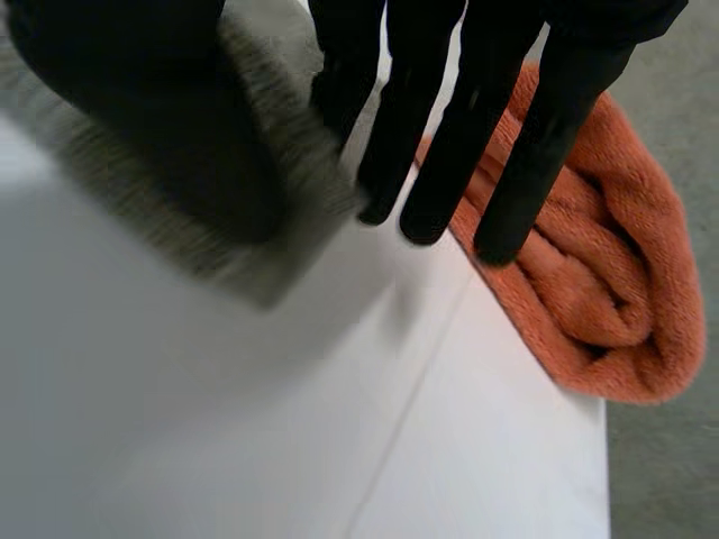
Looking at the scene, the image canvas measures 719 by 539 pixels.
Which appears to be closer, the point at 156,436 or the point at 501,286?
the point at 156,436

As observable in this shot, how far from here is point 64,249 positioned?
0.353 ft

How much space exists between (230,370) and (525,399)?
0.15 metres

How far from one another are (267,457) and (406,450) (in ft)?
0.18

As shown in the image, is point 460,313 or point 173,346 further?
point 460,313

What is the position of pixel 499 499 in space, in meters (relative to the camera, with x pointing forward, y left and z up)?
(0.172, -0.056, -0.091)

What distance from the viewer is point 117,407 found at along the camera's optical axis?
0.10 m

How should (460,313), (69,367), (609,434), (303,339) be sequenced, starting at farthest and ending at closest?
(609,434)
(460,313)
(303,339)
(69,367)

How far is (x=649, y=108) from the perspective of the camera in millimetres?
524

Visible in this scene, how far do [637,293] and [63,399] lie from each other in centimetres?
24.0

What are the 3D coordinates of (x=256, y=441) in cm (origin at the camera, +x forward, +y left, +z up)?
(11.8, 2.6, -4.7)

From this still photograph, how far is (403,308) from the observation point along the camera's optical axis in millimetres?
184

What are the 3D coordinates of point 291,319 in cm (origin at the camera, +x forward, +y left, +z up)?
(14.4, 2.1, -1.7)

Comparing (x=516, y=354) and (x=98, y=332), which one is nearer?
(x=98, y=332)

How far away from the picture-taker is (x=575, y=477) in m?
0.21

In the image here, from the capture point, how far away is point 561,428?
22.4cm

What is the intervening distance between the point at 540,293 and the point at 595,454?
0.296 ft

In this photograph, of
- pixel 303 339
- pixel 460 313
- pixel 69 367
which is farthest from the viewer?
pixel 460 313

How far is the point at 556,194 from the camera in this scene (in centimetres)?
22.4

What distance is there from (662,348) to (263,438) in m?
0.20

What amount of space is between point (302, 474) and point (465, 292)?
12.9 centimetres

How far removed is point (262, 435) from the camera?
120 millimetres

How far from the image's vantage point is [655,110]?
0.52 metres
